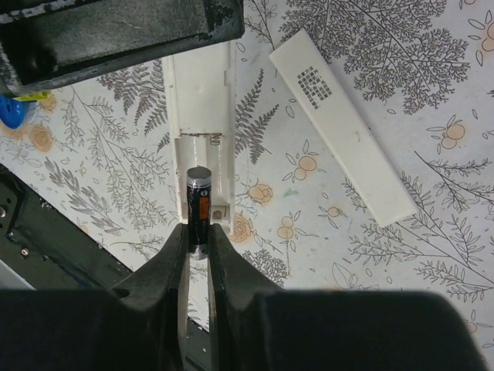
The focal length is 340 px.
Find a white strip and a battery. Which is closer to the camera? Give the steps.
White strip: at (333, 114), depth ≈ 23.4 cm
Battery: at (198, 174), depth ≈ 13.0 cm
Comparison: 13.0 < 23.4
Closer: battery
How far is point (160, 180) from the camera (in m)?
0.303
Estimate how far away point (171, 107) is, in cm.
14.1
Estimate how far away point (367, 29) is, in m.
0.215
